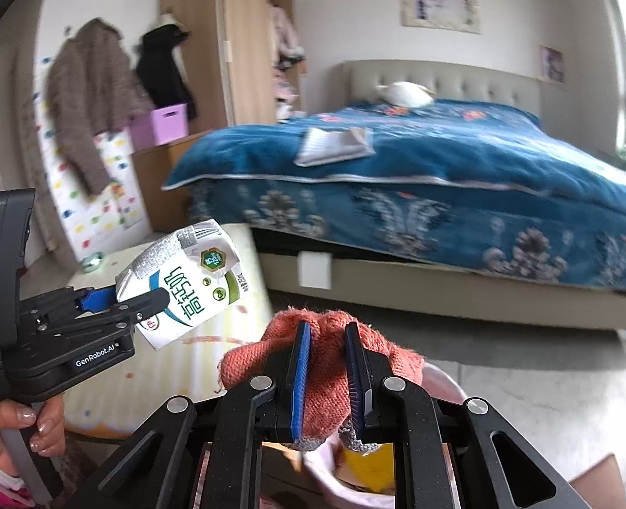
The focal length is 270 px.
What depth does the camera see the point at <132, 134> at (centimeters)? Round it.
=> 137
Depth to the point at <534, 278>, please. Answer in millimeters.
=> 486
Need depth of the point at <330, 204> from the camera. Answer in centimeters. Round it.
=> 59
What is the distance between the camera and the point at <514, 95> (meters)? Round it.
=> 1.55
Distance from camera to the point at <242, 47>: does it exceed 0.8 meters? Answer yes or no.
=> Yes.
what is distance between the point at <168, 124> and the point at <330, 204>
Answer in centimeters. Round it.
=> 137
